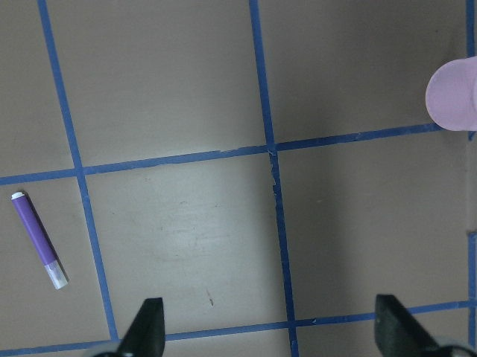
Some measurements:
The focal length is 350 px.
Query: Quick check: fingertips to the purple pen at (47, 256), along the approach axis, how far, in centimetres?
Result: 27.2
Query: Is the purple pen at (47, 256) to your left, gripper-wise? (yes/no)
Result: Yes
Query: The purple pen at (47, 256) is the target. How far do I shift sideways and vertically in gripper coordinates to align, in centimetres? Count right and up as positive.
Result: (-26.1, -7.1)
